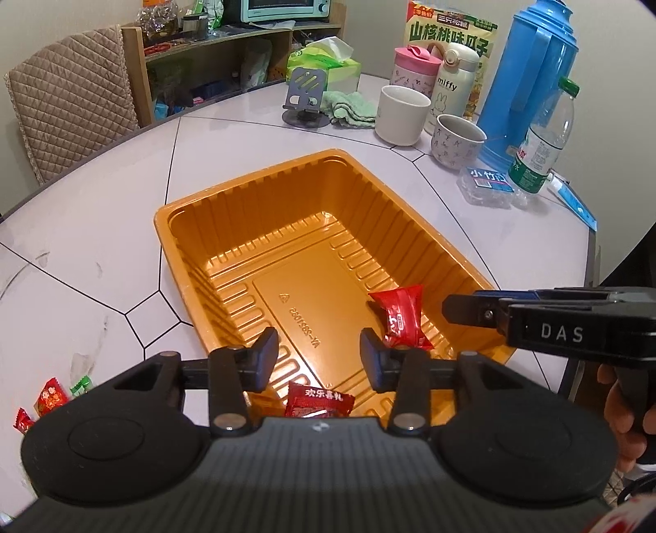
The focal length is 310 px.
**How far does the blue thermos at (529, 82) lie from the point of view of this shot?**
12.7 inches

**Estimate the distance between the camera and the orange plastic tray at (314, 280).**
11.7 inches

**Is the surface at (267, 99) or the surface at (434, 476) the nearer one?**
the surface at (434, 476)

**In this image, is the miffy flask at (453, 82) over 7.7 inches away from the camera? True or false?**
true

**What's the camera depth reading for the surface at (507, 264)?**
13.5 inches

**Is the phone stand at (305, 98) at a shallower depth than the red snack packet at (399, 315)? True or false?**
false

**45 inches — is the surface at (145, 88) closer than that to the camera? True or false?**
true

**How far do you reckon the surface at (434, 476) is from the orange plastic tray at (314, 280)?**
10.1 inches

